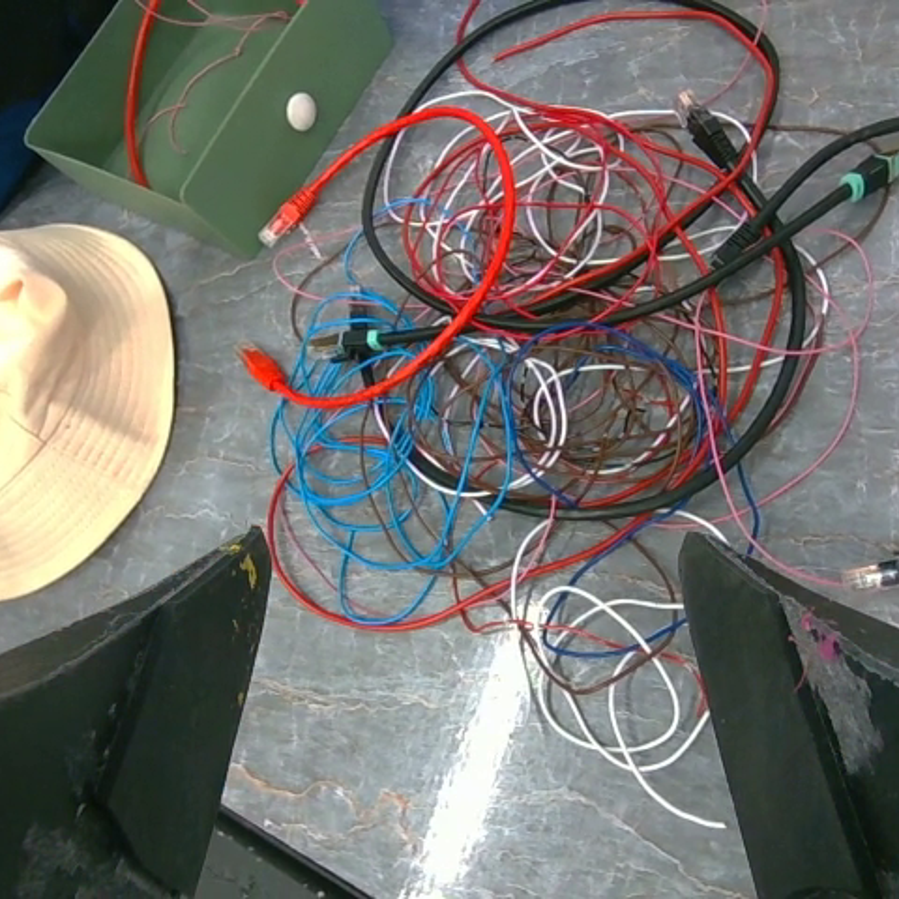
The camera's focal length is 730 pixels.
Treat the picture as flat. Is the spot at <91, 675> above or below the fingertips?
below

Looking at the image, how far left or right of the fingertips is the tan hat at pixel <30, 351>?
24.9 cm to the left

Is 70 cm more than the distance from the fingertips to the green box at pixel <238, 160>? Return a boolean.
true

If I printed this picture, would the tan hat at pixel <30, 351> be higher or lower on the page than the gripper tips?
higher

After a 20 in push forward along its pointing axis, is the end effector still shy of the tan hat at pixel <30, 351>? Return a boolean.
false

